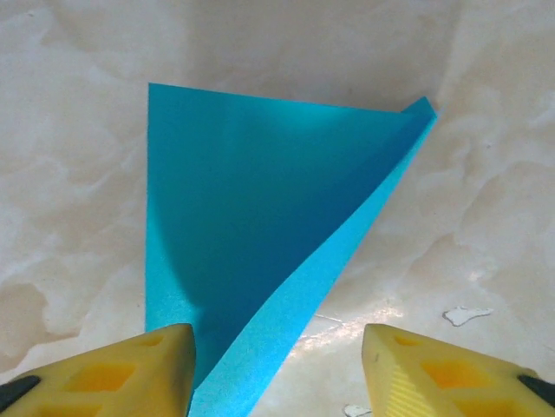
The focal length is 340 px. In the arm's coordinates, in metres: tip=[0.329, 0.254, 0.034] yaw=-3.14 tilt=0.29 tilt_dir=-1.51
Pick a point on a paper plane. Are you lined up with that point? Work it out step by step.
Paper plane: at (252, 209)
Spot straight below the gripper: (280, 316)
Offset right in the image ~ -0.009 m
Offset up in the image ~ 0.033 m
Image right, in the arm's axes = (cos(yaw), sin(yaw)) = (cos(-3.14), sin(-3.14)) = (-1.000, -0.002)
Image up, in the arm's axes = (-sin(yaw), cos(yaw)) = (0.002, -1.000)
Move = offset right * image right + offset up * image up = -0.009 * (-1.000, -0.002) + 0.033 * (0.002, -1.000) = (0.009, -0.033) m
Goal = tip + move = (0.329, 0.254) + (0.009, -0.033) = (0.338, 0.221) m
Length of the move = sqrt(0.009**2 + (-0.033)**2) = 0.034 m
Lined up (within 0.02 m)? 0.034 >= 0.02, so no
